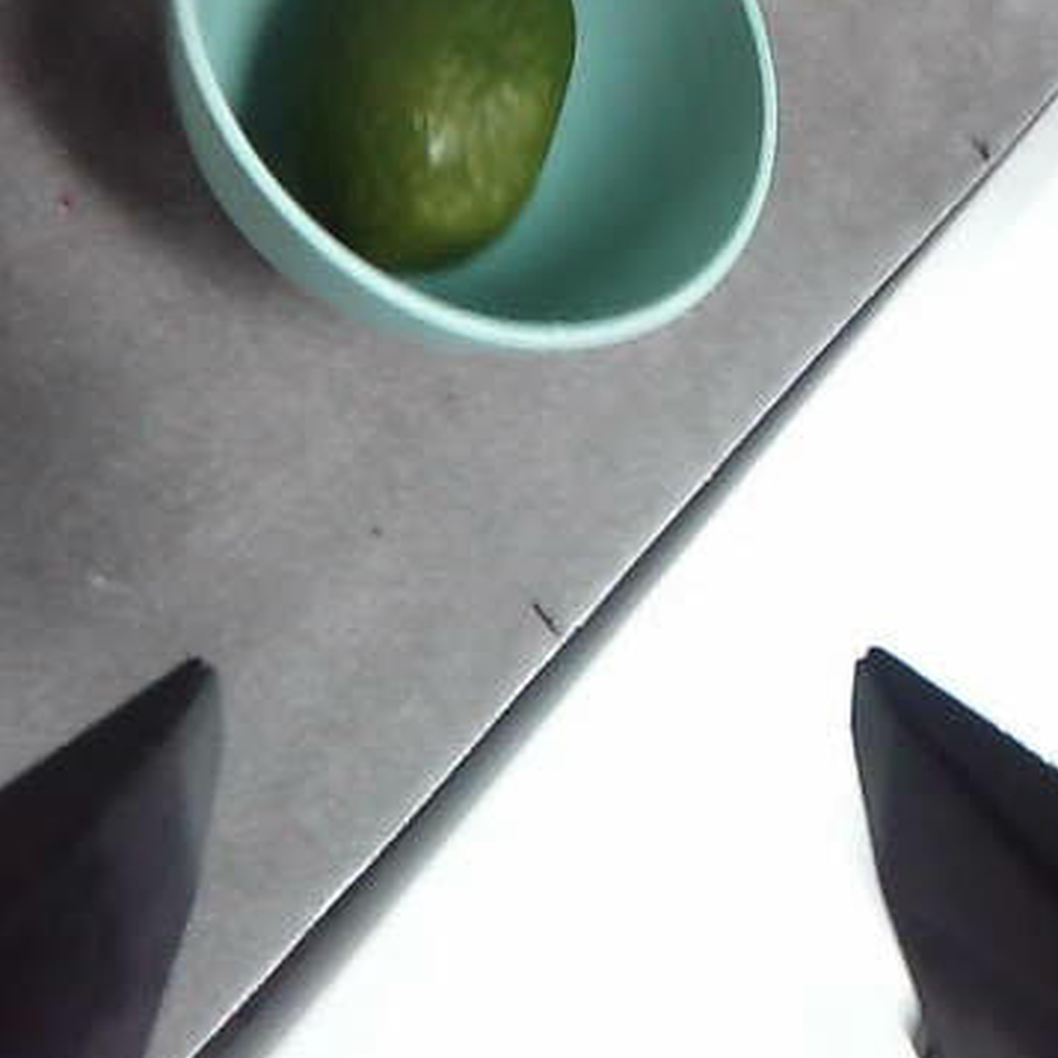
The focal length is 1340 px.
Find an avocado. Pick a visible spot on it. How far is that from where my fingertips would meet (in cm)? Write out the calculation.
Where the fingertips would meet: at (551, 692), depth ≈ 12.3 cm
Avocado: at (428, 81), depth ≈ 26.4 cm
Ahead = object depth - fingertip depth = 26.4 - 12.3 = 14.1 cm
Right of the fingertips ≈ -2.3 cm
Down from the fingertips ≈ -8.6 cm
Total distance = sqrt(ahead^2 + right^2 + down^2) = sqrt(14.1^2 + (-2.3)^2 + (-8.6)^2) = 16.7 cm
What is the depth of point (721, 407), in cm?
35.3
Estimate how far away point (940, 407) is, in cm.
38.9
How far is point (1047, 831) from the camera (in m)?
0.088
